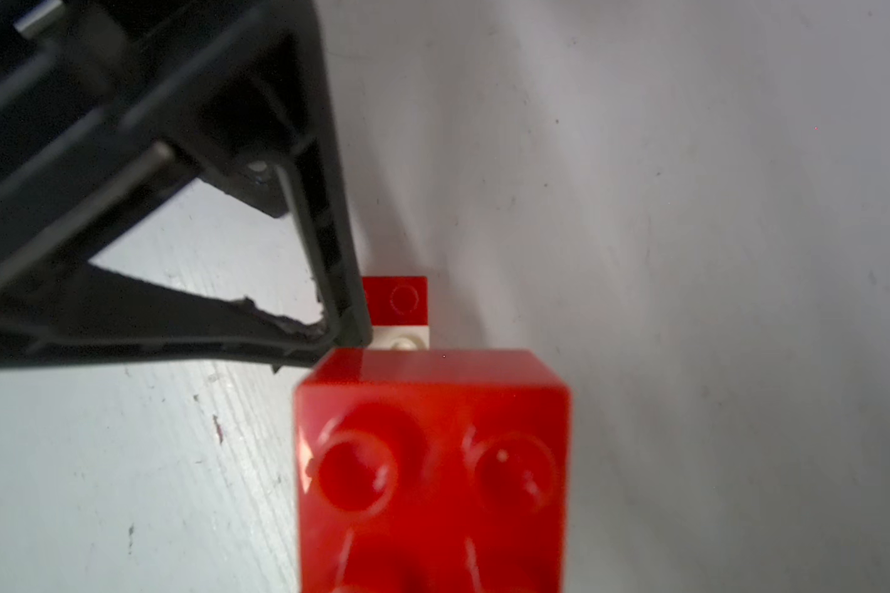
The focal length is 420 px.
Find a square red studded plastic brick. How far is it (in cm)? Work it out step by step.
Pixel: (434, 436)
Edges: (299, 509), (565, 509)
Span in the image = 565 − 299 = 266 px
Actual span ≈ 3.6 cm
Depth = focal length × actual span / span in the image = 420 × 3.6 / 266 = 5.7 cm
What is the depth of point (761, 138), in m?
0.161
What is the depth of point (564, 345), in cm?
15.6
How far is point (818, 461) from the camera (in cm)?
15.7
